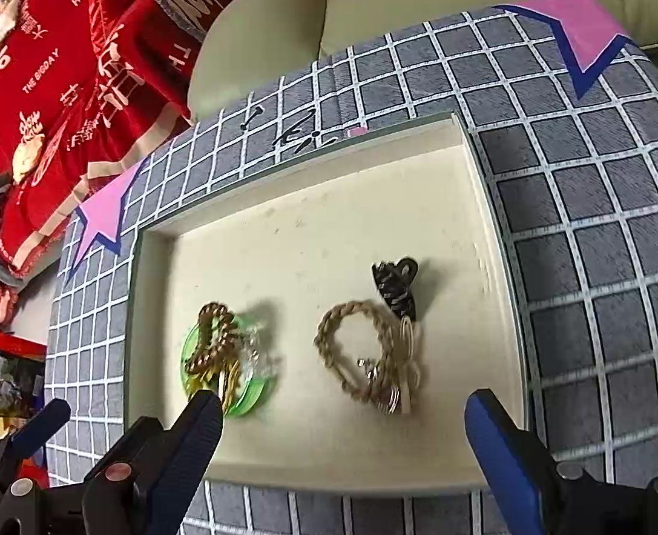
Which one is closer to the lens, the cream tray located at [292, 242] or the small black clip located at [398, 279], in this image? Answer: Going with the small black clip.
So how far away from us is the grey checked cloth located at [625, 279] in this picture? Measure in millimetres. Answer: The depth is 162 mm.
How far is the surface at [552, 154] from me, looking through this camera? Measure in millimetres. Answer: Looks like 203 mm.
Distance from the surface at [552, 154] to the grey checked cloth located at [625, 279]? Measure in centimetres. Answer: Estimated: 9.2 cm.
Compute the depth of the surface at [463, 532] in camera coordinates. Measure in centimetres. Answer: About 15.6 cm from the camera.
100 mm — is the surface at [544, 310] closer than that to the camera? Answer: nope
